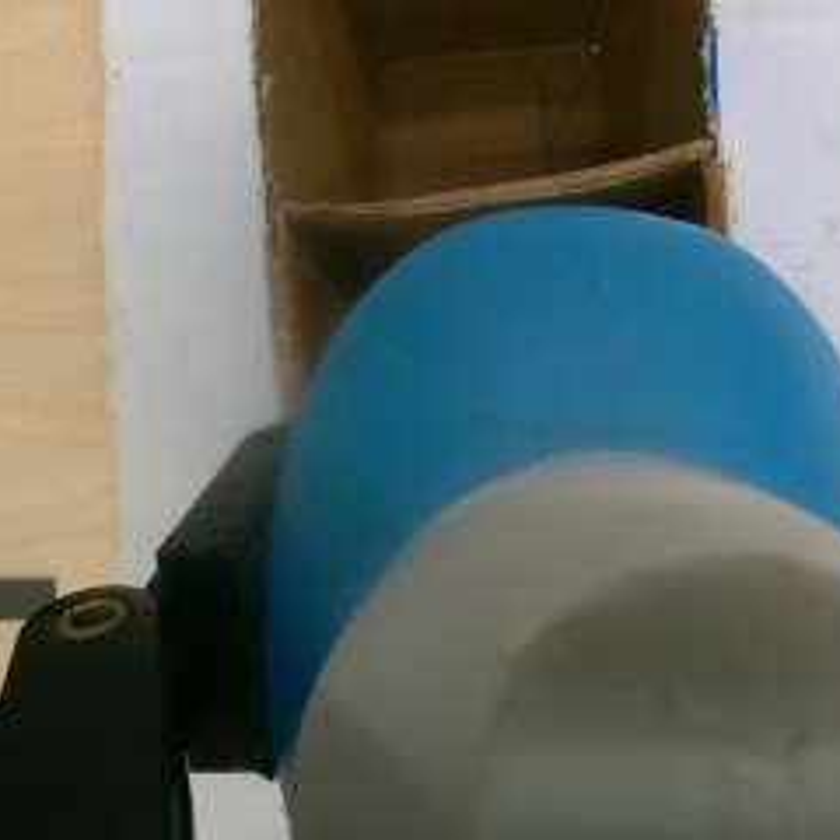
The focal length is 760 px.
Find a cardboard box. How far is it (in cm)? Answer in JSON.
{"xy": [456, 110], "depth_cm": 32.1}
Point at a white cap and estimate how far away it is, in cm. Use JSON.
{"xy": [638, 663], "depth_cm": 5.7}
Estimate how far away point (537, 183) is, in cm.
16.5
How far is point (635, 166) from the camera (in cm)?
16.2
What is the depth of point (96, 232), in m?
0.360
